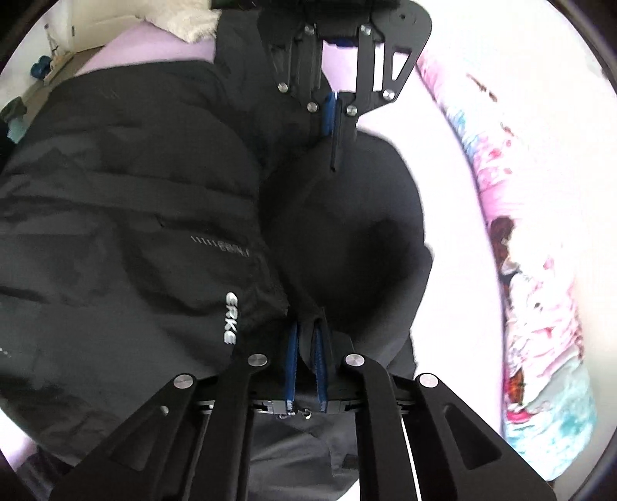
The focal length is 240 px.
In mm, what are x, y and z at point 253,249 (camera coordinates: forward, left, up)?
(237, 54, 10)

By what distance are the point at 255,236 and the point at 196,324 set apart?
0.106m

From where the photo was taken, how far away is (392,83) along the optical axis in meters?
0.112

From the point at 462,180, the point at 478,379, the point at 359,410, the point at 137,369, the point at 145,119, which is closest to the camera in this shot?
the point at 359,410

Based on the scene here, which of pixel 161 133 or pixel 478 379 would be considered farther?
pixel 478 379

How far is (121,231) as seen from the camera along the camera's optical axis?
0.191 meters

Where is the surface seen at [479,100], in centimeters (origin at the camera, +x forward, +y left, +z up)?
(45.5, -52.7, 48.8)

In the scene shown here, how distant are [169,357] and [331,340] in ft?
0.583

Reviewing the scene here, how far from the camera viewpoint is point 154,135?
0.221 metres

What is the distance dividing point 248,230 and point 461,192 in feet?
1.692

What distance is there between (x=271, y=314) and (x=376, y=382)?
0.564ft

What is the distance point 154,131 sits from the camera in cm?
22.0

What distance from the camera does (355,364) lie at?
0.075 m

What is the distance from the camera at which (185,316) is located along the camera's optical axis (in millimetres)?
201

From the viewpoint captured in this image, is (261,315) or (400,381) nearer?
(400,381)

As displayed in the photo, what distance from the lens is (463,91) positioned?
1.599ft

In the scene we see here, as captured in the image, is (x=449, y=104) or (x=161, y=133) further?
(x=449, y=104)

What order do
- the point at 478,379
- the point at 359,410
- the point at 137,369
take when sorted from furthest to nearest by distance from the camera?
the point at 478,379 → the point at 137,369 → the point at 359,410

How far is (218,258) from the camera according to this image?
0.226 m

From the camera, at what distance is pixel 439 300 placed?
0.351 metres

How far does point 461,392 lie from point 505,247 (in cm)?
34.0

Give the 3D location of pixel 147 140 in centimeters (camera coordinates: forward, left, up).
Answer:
(21.8, 20.0, 14.9)

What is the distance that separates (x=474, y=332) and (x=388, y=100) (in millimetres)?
438
